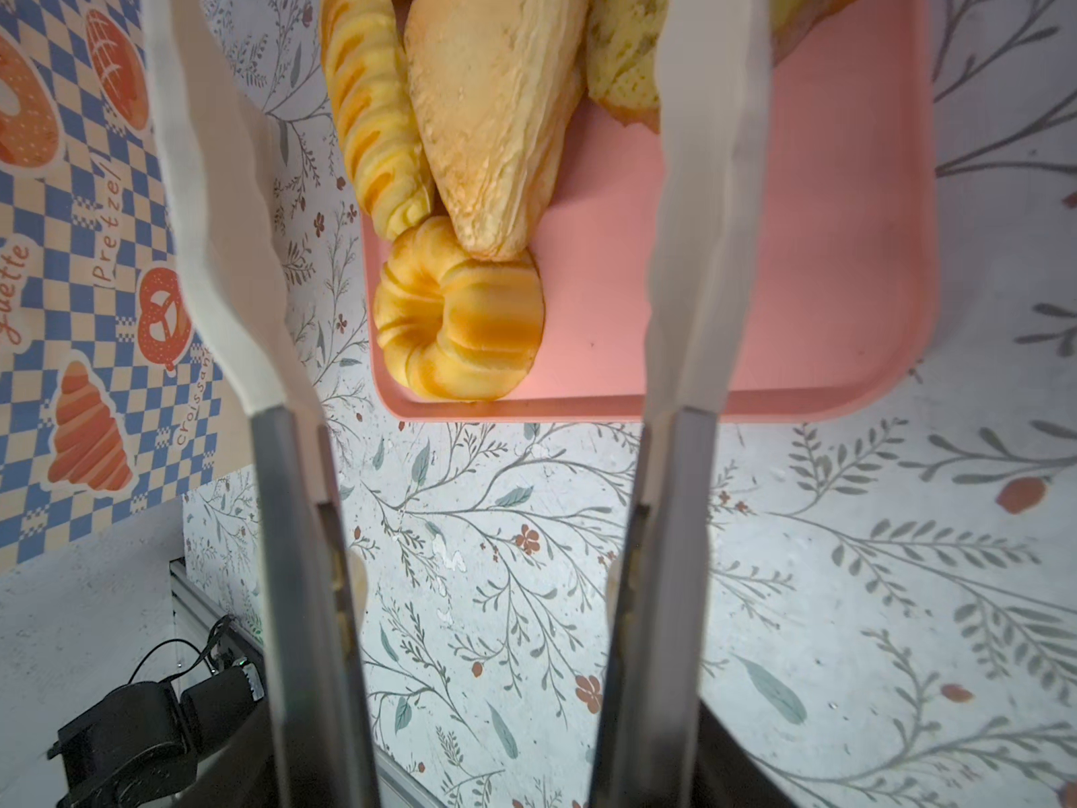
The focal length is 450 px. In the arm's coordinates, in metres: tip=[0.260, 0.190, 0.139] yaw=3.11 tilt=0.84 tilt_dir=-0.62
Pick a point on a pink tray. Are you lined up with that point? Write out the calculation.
Pink tray: pixel (846, 284)
Spot straight below the gripper: (685, 512)
Offset right in the picture ≈ 0.050 m
Offset up in the picture ≈ 0.081 m
Picture right, in the arm's axes = (cos(yaw), sin(yaw)) = (cos(3.11), sin(3.11)) = (-1.000, 0.032)
Picture up, in the arm's axes = (-sin(yaw), cos(yaw)) = (-0.032, -1.000)
Move = offset right × picture right + offset up × picture up = 0.050 × (-1.000, 0.032) + 0.081 × (-0.032, -1.000) = (-0.053, -0.079) m
Target = tip + move = (0.260, 0.190) + (-0.053, -0.079) = (0.207, 0.111) m
Length of the move = √((-0.053)² + (-0.079)²) = 0.095 m
Lined up (within 0.02 m)? 0.095 ≥ 0.02, so no
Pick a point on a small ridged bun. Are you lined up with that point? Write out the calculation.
Small ridged bun: pixel (456, 307)
Spot straight below the gripper: (685, 512)
Offset right in the picture ≈ -0.081 m
Offset up in the picture ≈ 0.081 m
Picture right, in the arm's axes = (cos(yaw), sin(yaw)) = (cos(3.11), sin(3.11)) = (-1.000, 0.032)
Picture up, in the arm's axes = (-sin(yaw), cos(yaw)) = (-0.032, -1.000)
Move = offset right × picture right + offset up × picture up = -0.081 × (-1.000, 0.032) + 0.081 × (-0.032, -1.000) = (0.078, -0.084) m
Target = tip + move = (0.260, 0.190) + (0.078, -0.084) = (0.338, 0.106) m
Length of the move = √(0.078² + (-0.084)²) = 0.115 m
Lined up (within 0.02 m)? 0.115 ≥ 0.02, so no
